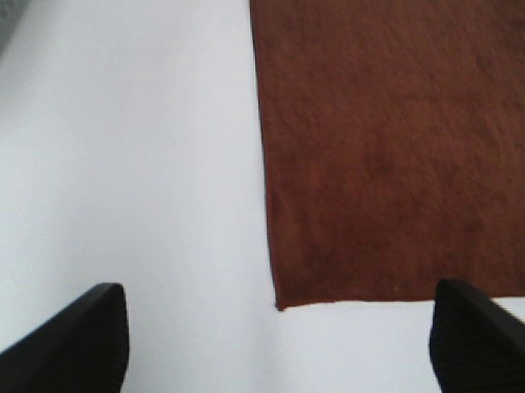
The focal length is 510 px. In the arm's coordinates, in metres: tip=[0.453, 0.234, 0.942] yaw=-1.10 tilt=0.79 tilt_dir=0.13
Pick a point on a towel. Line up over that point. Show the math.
Towel: pixel (416, 132)
Where the gripper would land: (156, 354)
Offset right in the picture ≈ 0.206 m
Offset up in the picture ≈ 0.188 m
Picture right, in the arm's axes = (cos(yaw), sin(yaw)) = (cos(-1.10), sin(-1.10)) = (0.454, -0.891)
Picture up, in the arm's axes = (-sin(yaw), cos(yaw)) = (0.891, 0.454)
Move = offset right * picture right + offset up * picture up = 0.206 * (0.454, -0.891) + 0.188 * (0.891, 0.454) = (0.261, -0.098) m
Goal = tip + move = (0.453, 0.234) + (0.261, -0.098) = (0.714, 0.136) m
Distance to move = sqrt(0.261^2 + (-0.098)^2) = 0.279 m
Already lined up (within 0.02 m)? 0.279 >= 0.02, so no
